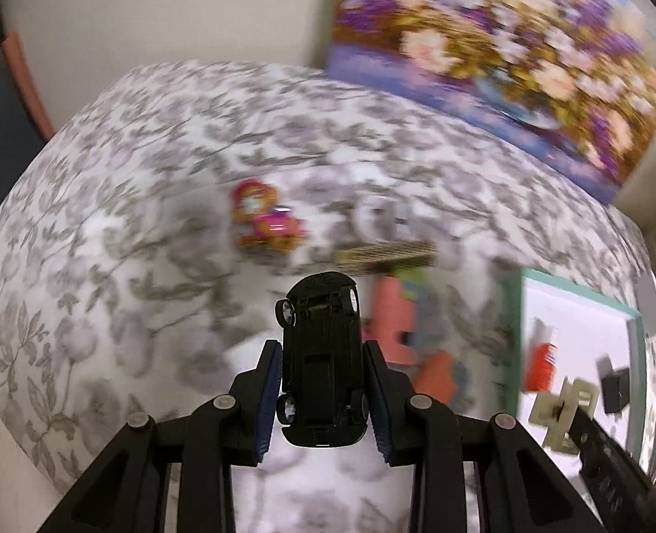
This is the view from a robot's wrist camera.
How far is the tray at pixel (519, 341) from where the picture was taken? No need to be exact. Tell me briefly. Close to 21 cm.
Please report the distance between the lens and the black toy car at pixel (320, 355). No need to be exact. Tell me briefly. 11 cm, roughly.
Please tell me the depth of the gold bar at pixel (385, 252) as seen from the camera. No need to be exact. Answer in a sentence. It's about 23 cm away.
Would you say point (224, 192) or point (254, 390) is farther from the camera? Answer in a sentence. It would be point (224, 192).
